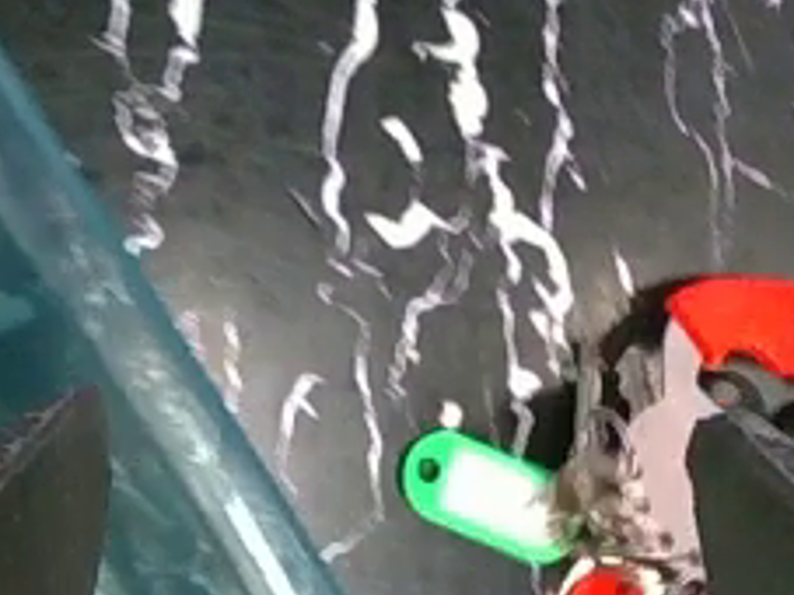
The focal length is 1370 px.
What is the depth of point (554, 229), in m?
0.344
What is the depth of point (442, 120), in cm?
33.2
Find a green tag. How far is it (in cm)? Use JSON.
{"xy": [470, 491], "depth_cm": 32.4}
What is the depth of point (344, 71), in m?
0.322
